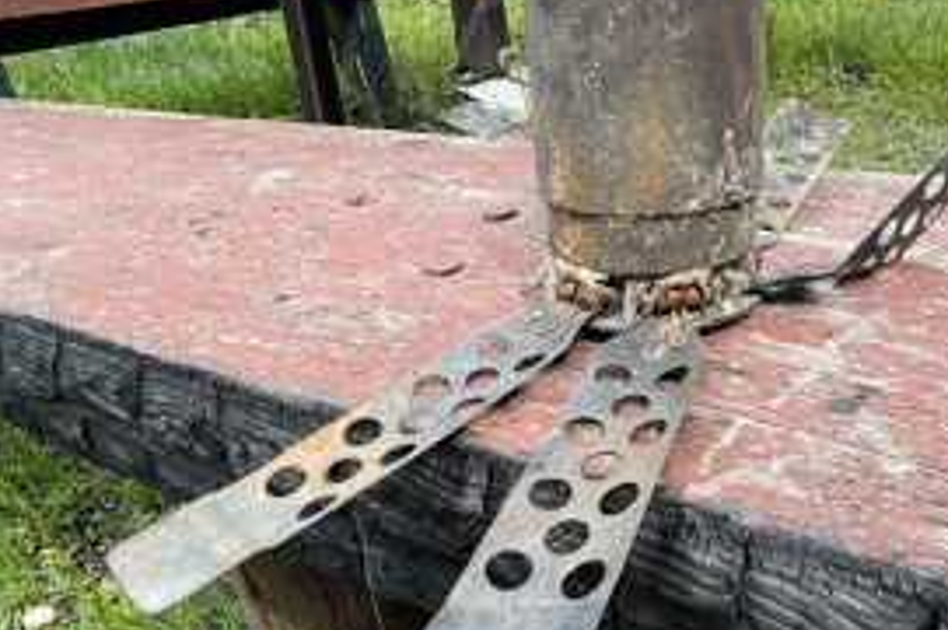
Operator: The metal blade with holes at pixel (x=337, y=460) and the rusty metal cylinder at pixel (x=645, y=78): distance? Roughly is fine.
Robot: Approximately 0.15 m.
